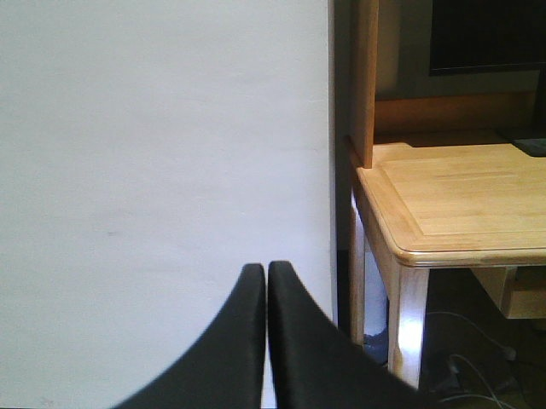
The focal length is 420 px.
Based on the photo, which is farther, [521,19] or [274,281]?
[521,19]

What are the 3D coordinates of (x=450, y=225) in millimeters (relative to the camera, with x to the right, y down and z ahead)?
(252, 54, 577)

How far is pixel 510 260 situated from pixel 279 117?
42.6 centimetres

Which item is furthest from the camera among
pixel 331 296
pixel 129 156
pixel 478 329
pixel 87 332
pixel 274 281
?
pixel 478 329

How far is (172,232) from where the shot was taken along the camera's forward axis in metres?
0.87

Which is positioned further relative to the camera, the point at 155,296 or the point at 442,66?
the point at 155,296

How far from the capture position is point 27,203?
2.831 ft

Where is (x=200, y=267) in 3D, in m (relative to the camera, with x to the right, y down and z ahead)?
(-0.135, 0.175, 0.899)

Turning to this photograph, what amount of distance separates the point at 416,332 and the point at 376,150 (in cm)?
40.7

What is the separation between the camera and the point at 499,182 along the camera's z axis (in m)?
0.69

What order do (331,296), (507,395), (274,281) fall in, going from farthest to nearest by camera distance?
(507,395) > (331,296) > (274,281)

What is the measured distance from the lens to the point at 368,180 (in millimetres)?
750

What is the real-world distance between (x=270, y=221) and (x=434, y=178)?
0.31 metres

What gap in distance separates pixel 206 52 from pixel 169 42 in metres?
0.07

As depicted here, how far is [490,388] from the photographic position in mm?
1178

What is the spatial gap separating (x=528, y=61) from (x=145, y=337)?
3.217 feet

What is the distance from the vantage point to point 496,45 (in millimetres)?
784

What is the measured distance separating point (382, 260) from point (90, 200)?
22.55 inches

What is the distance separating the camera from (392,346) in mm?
626

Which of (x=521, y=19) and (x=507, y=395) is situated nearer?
(x=521, y=19)

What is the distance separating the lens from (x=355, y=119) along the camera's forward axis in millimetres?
858

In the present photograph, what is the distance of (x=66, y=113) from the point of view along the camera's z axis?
0.78 m

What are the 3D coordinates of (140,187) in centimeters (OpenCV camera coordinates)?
(-24.4, 0.2, 83.5)
